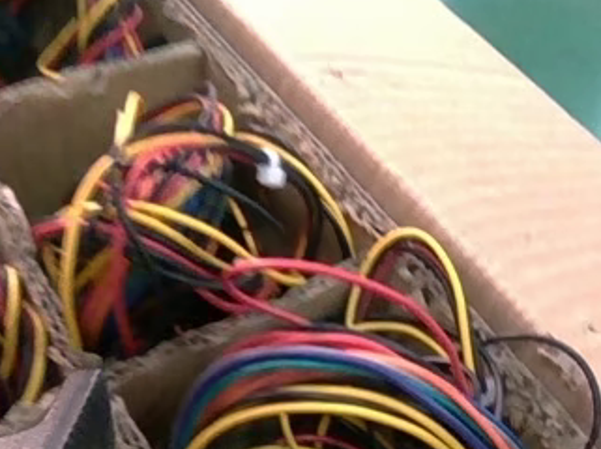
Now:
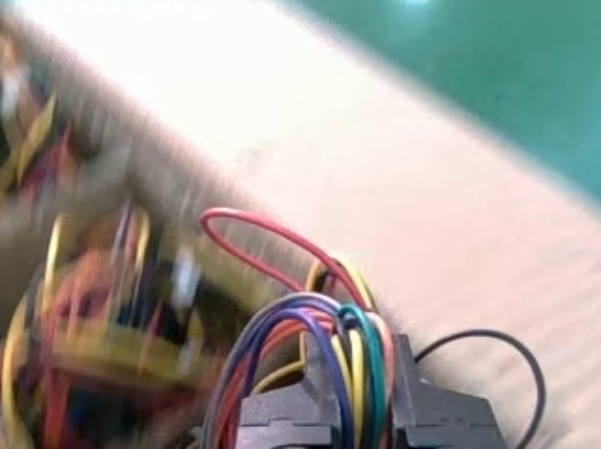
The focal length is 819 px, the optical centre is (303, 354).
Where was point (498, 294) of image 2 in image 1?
[572, 257]
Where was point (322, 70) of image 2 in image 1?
[396, 10]
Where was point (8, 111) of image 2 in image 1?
out of view
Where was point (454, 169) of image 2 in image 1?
[525, 132]
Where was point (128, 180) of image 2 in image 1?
[201, 72]
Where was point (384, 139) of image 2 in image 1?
[458, 89]
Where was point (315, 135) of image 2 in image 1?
[391, 70]
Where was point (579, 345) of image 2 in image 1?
out of view
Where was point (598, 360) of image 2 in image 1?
out of view
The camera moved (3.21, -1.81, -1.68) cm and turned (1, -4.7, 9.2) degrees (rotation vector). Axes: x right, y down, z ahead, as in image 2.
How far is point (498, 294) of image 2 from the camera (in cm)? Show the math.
Match in image 1: (572, 257)
Lens distortion: small
With the camera's turn undone = (572, 257) rotated by (-1, 4.7, -9.2) degrees = (629, 220)
Parallax in x = 629 - 498 = 131 px
Pixels from centre = 629 - 303 = 326 px
Depth = (focal length * move right - pixels from centre * move ahead) / parallax = (819 * 3.21 - 326 * (-1.68)) / 131 = (2628.99 - (-547.68)) / 131 = 3176.67 / 131 = 24.2 cm
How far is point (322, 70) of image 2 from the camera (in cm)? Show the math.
Match in image 1: (396, 10)
Lens distortion: small
With the camera's turn undone = (396, 10) rotated by (-1, 4.7, -9.2) degrees = (408, 8)
Parallax in x = 408 - 322 = 86 px
Pixels from centre = 408 - 303 = 105 px
Depth = (focal length * move right - pixels from centre * move ahead) / parallax = (819 * 3.21 - 105 * (-1.68)) / 86 = (2628.99 - (-176.4)) / 86 = 2805.39 / 86 = 32.6 cm
